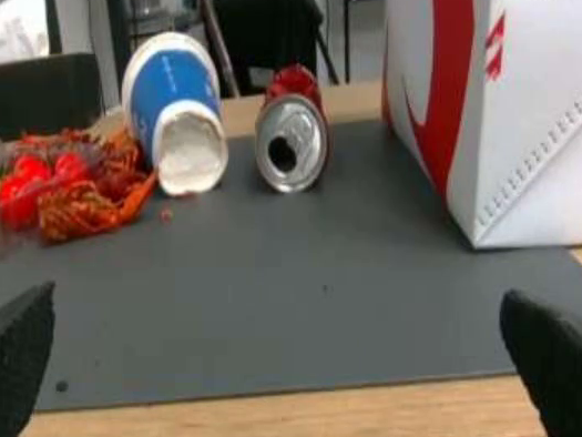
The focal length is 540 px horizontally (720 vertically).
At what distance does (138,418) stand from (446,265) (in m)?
0.166

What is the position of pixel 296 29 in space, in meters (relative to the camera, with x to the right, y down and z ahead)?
(0.013, -0.524, 2.077)

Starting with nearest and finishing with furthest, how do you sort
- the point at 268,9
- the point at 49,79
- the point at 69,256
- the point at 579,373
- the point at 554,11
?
the point at 579,373
the point at 554,11
the point at 69,256
the point at 49,79
the point at 268,9

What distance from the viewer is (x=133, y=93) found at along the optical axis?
472mm

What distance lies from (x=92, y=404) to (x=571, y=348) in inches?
6.70

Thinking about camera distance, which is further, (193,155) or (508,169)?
(193,155)

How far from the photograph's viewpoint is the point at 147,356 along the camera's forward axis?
0.767ft

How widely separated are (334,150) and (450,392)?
31.4cm

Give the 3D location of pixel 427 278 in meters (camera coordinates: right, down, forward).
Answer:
(0.066, 0.023, 0.275)

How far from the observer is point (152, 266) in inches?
12.50

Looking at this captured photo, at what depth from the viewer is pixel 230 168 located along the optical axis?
48.3cm

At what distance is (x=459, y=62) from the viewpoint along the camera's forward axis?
0.979 feet

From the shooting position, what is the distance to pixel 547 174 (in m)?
0.283

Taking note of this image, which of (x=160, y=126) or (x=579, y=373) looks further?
(x=160, y=126)

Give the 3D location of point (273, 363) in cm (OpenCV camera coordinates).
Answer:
(-0.8, 4.5, 22.3)

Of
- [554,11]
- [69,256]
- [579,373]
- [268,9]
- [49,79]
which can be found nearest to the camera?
[579,373]

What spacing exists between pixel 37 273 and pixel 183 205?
118 mm

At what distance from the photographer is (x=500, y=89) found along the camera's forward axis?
0.893 feet

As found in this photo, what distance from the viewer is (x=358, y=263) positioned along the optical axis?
0.973ft

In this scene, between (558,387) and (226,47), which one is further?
(226,47)

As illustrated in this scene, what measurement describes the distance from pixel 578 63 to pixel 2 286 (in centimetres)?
32.0

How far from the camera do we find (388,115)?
536 mm
